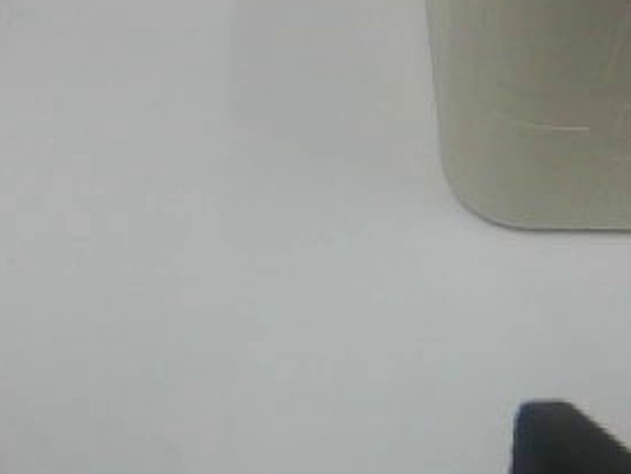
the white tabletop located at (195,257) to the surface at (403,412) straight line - 3.9 inches
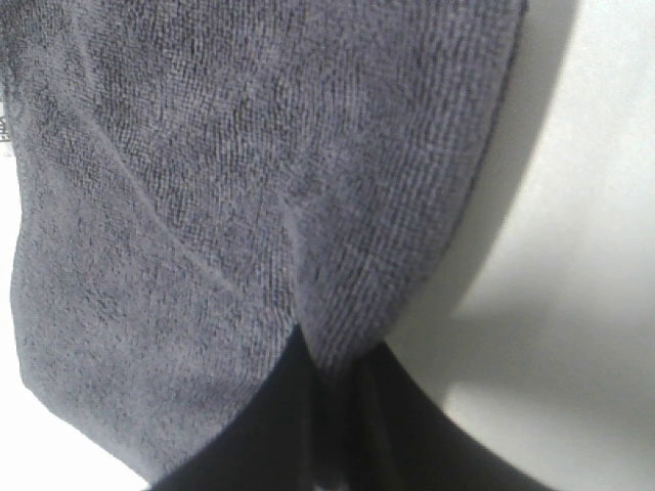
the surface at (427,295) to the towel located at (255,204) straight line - 1.8 inches
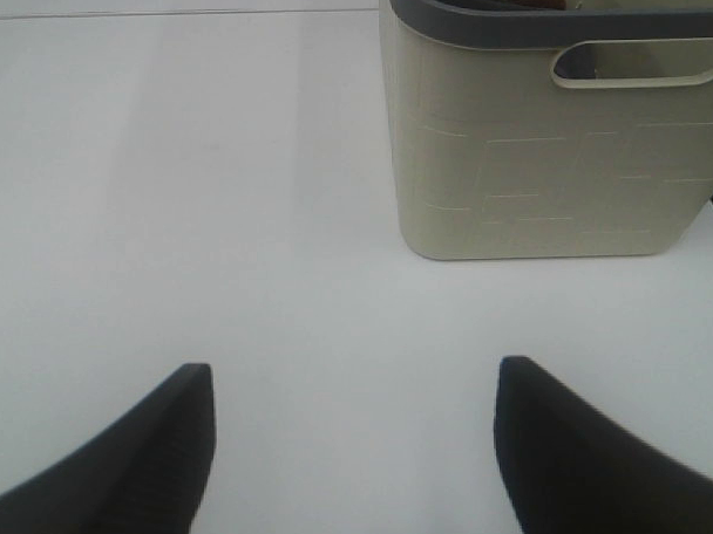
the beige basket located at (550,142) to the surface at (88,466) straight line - 12.8 inches
